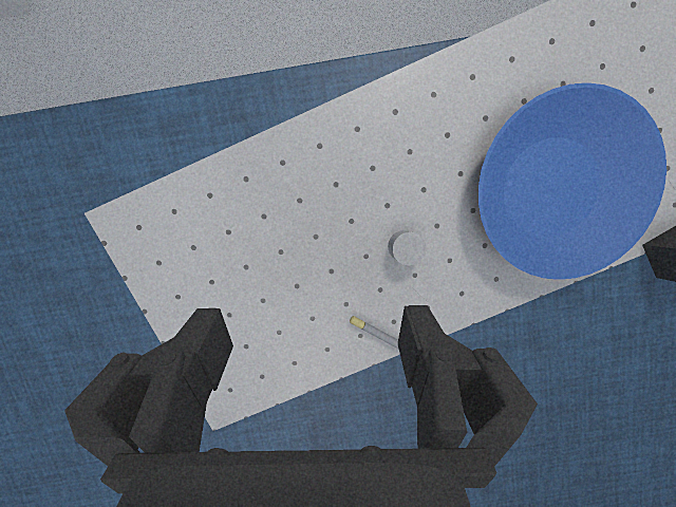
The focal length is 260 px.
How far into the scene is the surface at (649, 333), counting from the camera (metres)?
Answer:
Around 0.243 metres.
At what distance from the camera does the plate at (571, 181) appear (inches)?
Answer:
About 8.4 inches from the camera.
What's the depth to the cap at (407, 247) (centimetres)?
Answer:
I'd say 20.5 centimetres.
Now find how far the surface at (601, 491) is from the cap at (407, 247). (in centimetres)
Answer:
About 34.0 centimetres apart.
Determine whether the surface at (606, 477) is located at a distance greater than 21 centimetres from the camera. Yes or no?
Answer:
yes
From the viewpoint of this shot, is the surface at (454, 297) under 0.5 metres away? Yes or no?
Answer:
yes
